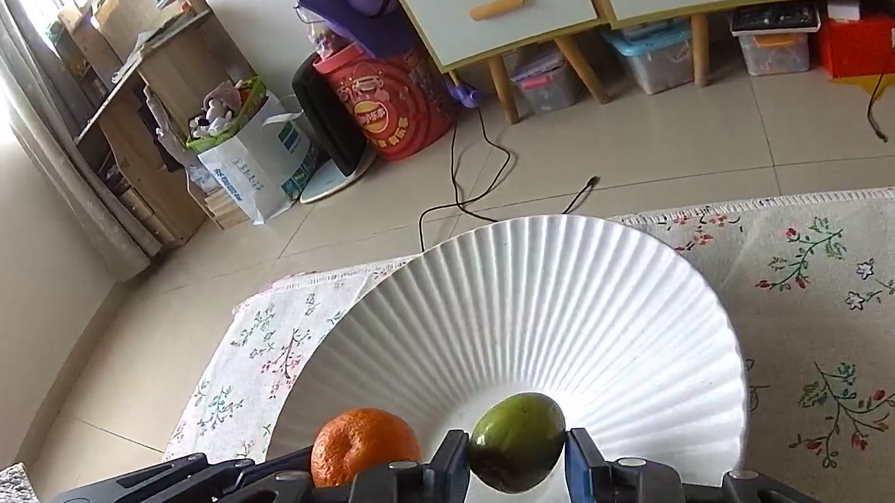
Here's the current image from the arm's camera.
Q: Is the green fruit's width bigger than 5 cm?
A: no
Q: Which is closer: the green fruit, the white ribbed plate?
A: the green fruit
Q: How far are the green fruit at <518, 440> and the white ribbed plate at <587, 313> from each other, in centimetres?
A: 8.8 cm
